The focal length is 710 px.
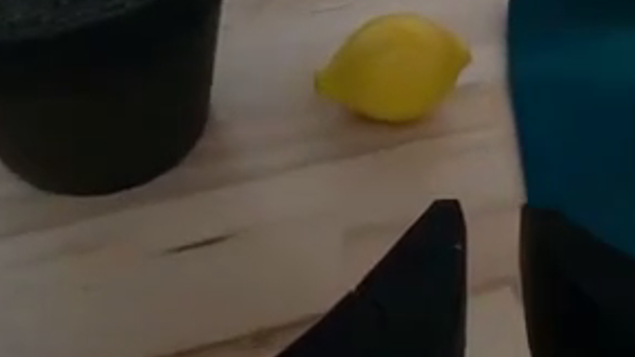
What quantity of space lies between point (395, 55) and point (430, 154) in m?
0.044

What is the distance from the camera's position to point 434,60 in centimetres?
27.8

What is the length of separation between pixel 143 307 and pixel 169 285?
11 millimetres

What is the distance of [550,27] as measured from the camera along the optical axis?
0.323 m

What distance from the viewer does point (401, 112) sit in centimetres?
28.2

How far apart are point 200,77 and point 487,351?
13.6 centimetres

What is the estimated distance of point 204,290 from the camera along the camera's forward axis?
0.836 feet

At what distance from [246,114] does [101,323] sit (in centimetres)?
9.8

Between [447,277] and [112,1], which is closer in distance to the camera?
[447,277]

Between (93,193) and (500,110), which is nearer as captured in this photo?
(93,193)

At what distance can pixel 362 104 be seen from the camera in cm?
28.0

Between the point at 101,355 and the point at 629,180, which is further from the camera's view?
the point at 629,180

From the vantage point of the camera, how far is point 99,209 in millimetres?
274

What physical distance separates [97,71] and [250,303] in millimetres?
93

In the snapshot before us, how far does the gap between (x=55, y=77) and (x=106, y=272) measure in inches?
3.12

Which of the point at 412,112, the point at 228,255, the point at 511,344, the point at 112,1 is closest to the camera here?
the point at 112,1

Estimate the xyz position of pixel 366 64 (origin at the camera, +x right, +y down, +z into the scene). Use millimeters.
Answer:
(20, -44, 275)

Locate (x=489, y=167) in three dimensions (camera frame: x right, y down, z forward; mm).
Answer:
(70, -4, 284)

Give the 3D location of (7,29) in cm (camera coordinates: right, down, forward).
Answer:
(-8.5, -4.2, 20.8)

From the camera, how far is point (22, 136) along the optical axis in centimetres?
23.7

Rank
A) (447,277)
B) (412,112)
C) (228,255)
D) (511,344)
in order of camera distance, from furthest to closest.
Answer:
(412,112)
(228,255)
(511,344)
(447,277)

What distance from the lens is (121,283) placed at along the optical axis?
0.257 meters

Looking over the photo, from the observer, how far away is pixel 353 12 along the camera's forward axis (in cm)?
33.8
